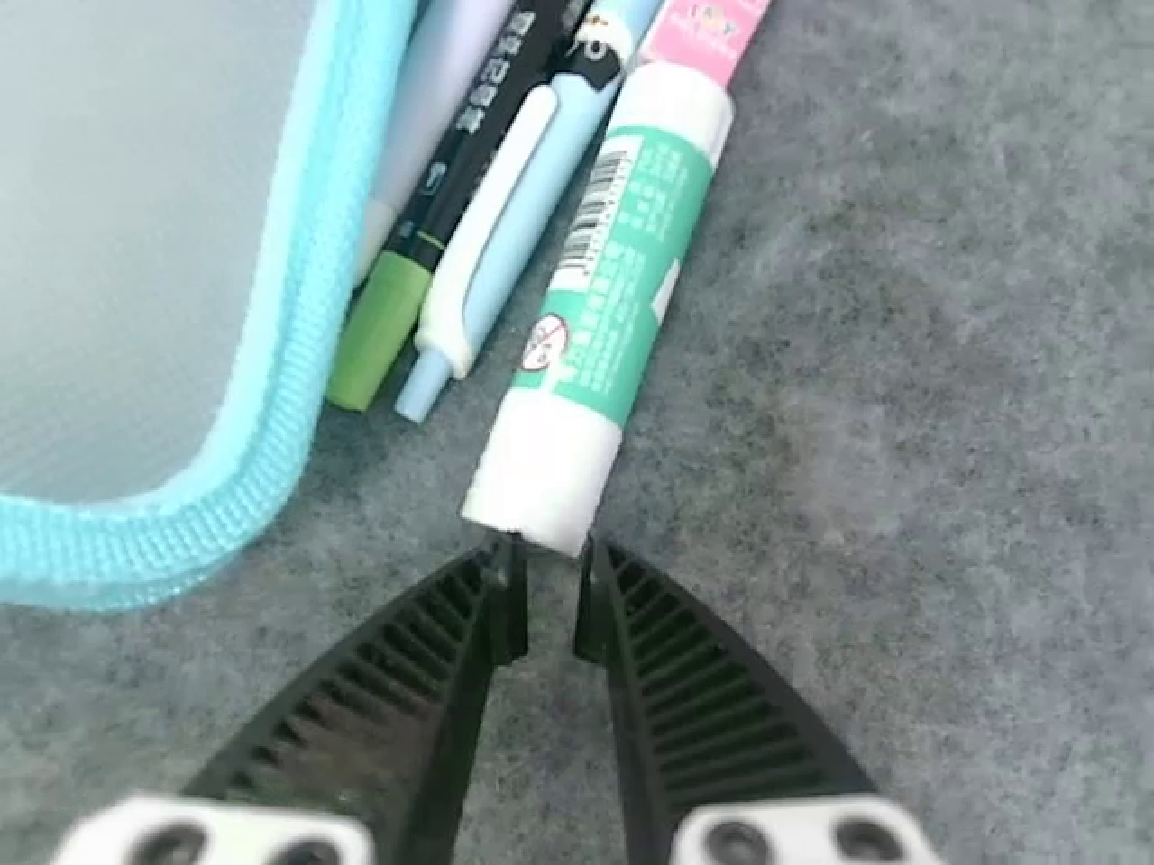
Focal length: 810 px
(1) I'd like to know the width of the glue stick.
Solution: 0.8 in
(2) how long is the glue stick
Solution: 3.3 in
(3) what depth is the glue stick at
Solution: 5.2 in
